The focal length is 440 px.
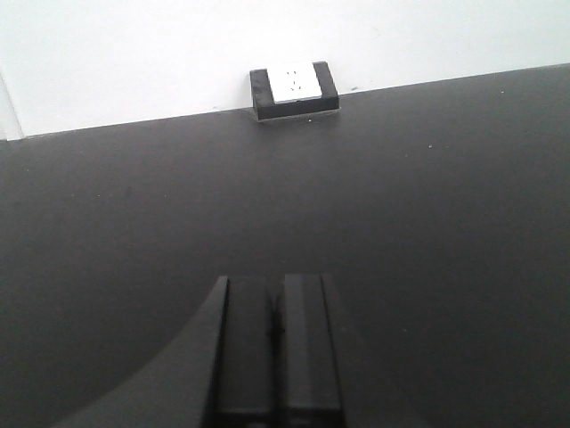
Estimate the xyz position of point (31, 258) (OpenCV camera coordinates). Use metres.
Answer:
(-0.250, 0.067, 0.454)

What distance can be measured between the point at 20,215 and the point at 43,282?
0.168 m

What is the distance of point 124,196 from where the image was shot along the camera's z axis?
56.1 centimetres

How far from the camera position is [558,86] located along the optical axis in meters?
0.785

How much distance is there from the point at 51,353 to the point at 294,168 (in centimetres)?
35.5

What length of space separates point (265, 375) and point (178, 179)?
0.526 metres

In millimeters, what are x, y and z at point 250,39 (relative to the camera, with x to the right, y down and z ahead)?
(-44, -278, 798)

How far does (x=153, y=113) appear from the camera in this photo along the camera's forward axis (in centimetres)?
83.1

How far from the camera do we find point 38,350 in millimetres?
338

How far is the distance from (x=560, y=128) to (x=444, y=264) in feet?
1.240

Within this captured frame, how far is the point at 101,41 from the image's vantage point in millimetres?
765

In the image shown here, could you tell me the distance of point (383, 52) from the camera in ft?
2.755

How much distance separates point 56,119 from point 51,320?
1.803 feet

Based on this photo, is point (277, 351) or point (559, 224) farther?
point (559, 224)

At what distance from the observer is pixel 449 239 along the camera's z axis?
16.36 inches

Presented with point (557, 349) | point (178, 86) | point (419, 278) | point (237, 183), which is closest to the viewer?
point (557, 349)

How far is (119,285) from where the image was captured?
15.76 inches

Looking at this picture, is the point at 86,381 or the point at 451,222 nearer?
the point at 86,381

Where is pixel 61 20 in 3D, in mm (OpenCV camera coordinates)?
(-359, -289, 743)

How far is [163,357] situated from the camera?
3.34 inches

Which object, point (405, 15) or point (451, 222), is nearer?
point (451, 222)

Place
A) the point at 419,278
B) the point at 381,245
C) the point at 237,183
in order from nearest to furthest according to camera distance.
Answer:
1. the point at 419,278
2. the point at 381,245
3. the point at 237,183

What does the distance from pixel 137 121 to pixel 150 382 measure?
812 millimetres
